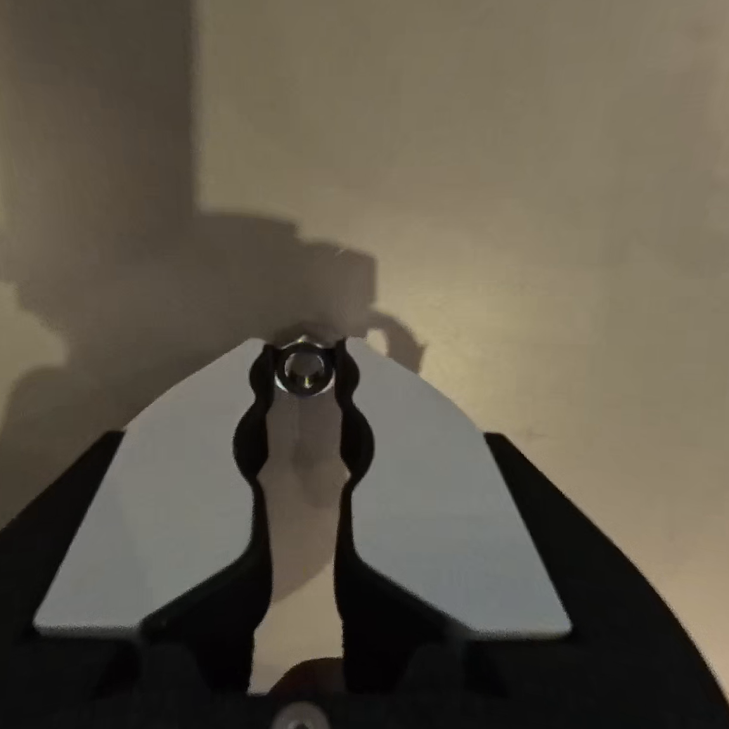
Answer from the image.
Prompt: Okay, the point at (454, 614) versus the point at (701, 397): which one's closer to the camera?
Response: Should be the point at (454, 614).

Prompt: Does the camera see the point at (689, 316) at a greater distance than the point at (122, 463)? Write 1 for yes and 0 for no.
Response: 1

Prompt: Compare the depth of the point at (540, 506) and the point at (637, 675). Which is farther?
Response: I'd go with the point at (540, 506).

Prompt: Find the distance between the point at (123, 536) and the camera. In centimeters, please.
Response: Around 6.9 centimeters.

Prompt: Calculate the distance from the point at (701, 397) to the point at (637, 675). In centimeters, please.
Response: 13.8 centimeters or so.

Prompt: Please compute the straight-line distance between the point at (454, 614) and the point at (540, 506). In centimeters, please.
Response: Roughly 2.6 centimeters in a straight line.

Prompt: Could you work out the distance between the point at (123, 536) and the point at (122, 463) in centimeters?
Response: roughly 1.6 centimeters

